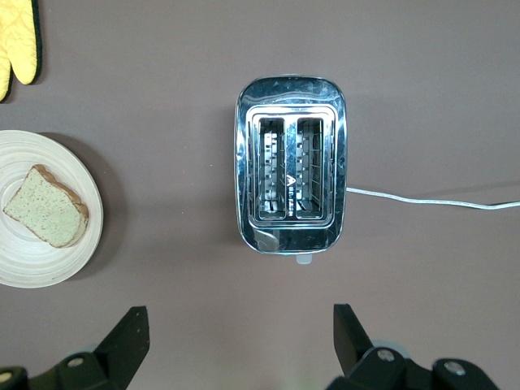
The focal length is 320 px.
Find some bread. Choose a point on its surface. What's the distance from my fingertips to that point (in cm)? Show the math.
Where the fingertips would meet: at (241, 310), depth: about 16.4 cm
Bread: at (49, 209), depth: about 60.3 cm
Forward = object depth - fingertip depth = 60.3 - 16.4 = 43.9 cm
Right of the fingertips: about -40.0 cm
Down from the fingertips: about -3.5 cm
Distance = sqrt(forward^2 + right^2 + down^2) = sqrt(43.9^2 + (-40.0)^2 + (-3.5)^2) = 59.5 cm
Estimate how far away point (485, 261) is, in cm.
63.5
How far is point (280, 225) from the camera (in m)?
0.442
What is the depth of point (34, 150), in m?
0.579
